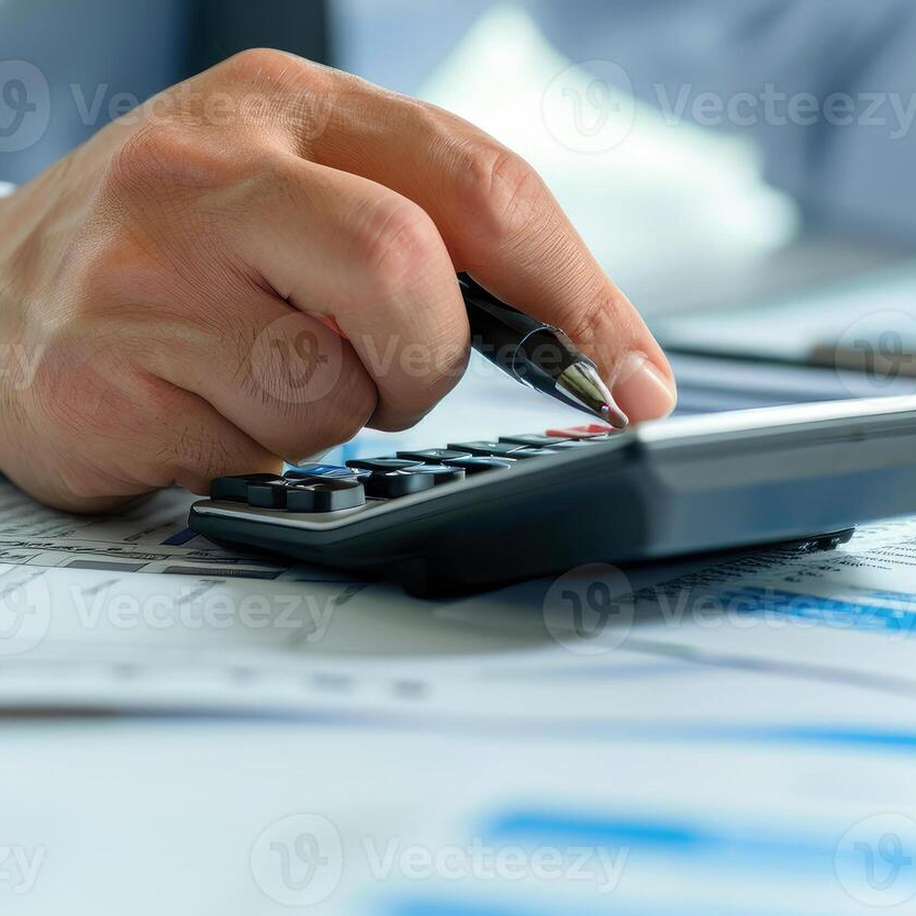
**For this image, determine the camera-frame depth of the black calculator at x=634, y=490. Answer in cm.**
Roughly 32.1 cm from the viewpoint.

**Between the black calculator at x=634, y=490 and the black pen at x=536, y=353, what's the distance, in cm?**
It comes to 7.8 cm.

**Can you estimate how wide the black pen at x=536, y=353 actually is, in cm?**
Roughly 1.2 cm.

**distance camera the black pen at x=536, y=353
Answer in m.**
Approximately 0.392 m.

